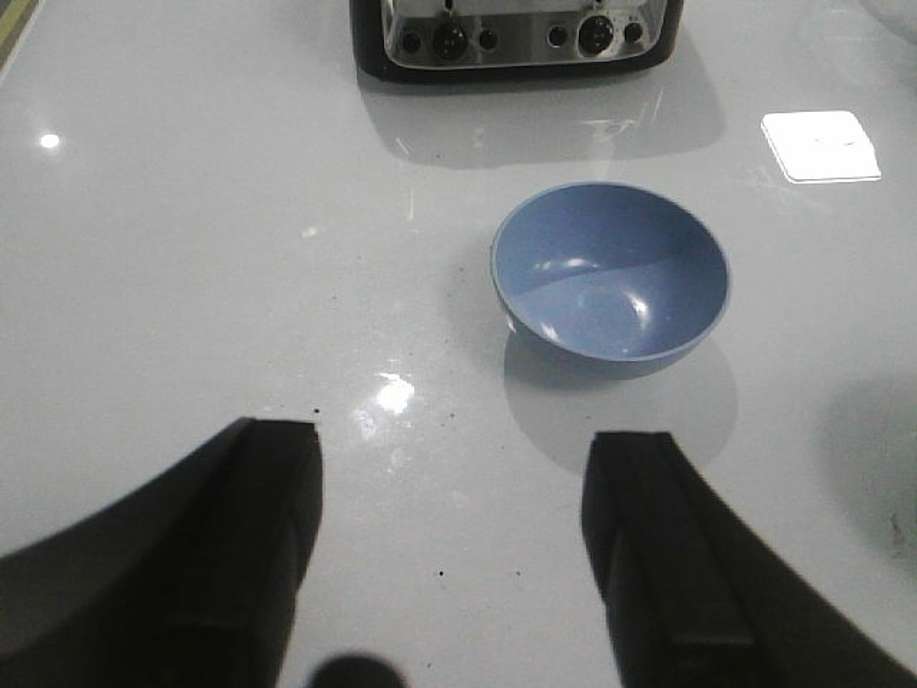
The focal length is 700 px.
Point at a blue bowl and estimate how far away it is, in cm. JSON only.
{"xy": [609, 273], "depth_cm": 45.8}
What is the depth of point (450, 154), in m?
0.541
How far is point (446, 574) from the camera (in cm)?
34.8
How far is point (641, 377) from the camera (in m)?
0.418
